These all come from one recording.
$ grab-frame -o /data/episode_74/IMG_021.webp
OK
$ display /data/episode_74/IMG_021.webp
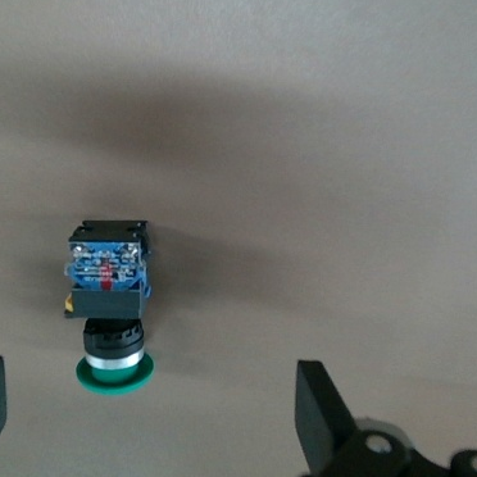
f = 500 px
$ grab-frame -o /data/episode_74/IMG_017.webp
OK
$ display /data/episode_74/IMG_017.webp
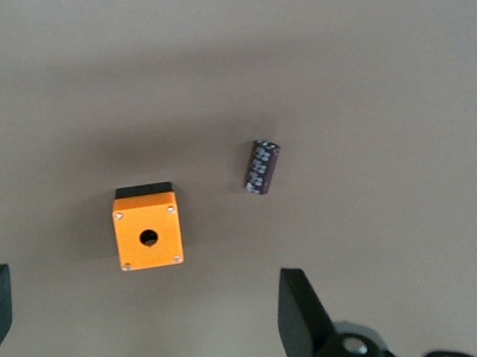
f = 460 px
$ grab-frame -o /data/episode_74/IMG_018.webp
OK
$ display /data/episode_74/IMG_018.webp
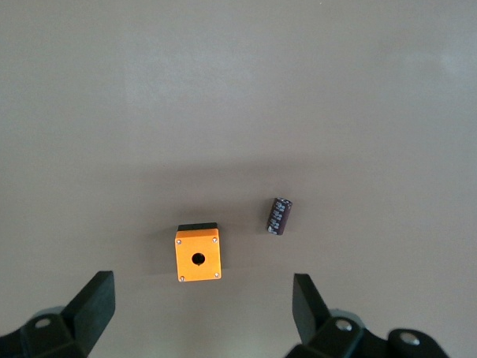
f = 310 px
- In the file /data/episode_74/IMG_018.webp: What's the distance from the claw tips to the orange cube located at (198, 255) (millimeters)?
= 364
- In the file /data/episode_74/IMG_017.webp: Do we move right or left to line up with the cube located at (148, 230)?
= left
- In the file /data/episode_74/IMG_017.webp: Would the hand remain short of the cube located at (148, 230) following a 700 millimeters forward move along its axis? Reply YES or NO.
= NO
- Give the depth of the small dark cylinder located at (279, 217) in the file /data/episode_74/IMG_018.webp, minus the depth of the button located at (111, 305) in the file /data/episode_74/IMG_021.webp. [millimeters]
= 312
